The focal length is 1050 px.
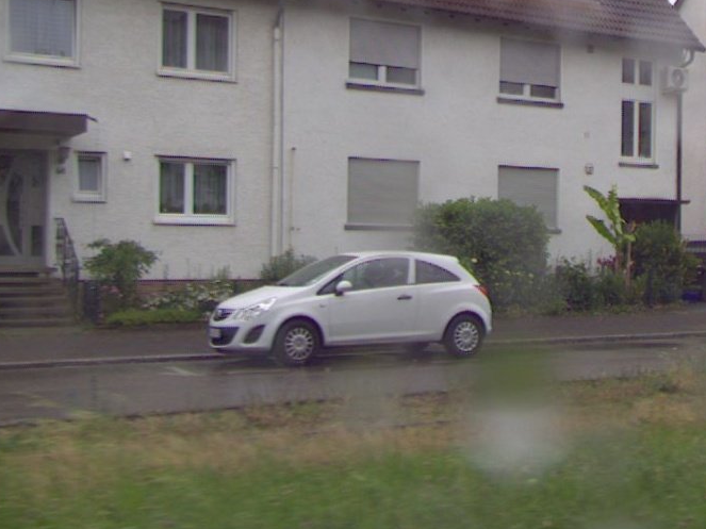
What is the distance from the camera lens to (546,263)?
842 inches

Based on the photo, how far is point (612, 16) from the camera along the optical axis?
25.2 metres

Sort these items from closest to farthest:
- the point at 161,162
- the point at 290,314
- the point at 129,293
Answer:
the point at 290,314 → the point at 129,293 → the point at 161,162

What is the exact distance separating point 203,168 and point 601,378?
1297cm

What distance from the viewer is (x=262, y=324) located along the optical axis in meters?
13.6

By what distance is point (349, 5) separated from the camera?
22.4m

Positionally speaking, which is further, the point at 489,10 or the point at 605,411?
the point at 489,10

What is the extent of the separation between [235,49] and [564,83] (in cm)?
835

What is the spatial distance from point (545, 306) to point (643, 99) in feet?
26.1

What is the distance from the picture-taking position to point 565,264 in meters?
21.9

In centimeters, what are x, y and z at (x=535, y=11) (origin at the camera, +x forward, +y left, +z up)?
(2414, -429, 570)

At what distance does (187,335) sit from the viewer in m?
15.9

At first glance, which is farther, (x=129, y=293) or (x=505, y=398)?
(x=129, y=293)

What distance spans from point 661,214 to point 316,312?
12580 millimetres

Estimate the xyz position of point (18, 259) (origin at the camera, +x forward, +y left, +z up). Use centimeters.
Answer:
(1929, 588, 10)

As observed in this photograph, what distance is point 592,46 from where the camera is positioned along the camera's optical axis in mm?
25321

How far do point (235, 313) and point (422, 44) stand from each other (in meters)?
11.4

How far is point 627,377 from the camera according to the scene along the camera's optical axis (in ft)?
33.8

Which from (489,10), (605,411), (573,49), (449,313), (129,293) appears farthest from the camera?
(573,49)

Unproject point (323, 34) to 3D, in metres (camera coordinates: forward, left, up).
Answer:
(22.14, 0.60, 4.67)

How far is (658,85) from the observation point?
1033 inches

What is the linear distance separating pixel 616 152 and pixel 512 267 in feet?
20.3

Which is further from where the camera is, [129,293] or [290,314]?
[129,293]
